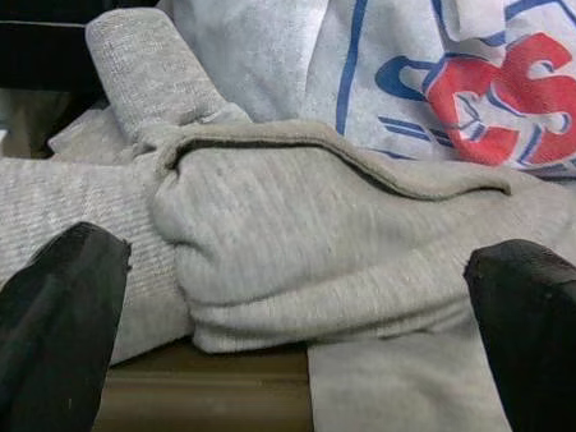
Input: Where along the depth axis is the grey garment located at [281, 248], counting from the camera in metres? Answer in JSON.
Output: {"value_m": 0.143}
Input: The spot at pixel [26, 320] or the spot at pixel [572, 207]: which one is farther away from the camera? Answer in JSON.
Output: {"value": "spot at pixel [572, 207]"}
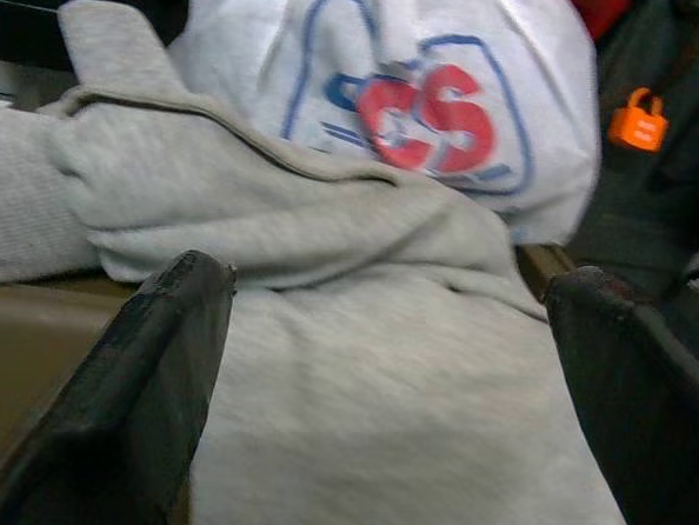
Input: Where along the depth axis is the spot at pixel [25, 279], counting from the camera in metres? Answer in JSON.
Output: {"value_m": 0.186}
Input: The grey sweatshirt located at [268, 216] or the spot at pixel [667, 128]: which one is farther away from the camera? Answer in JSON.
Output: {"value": "spot at pixel [667, 128]"}
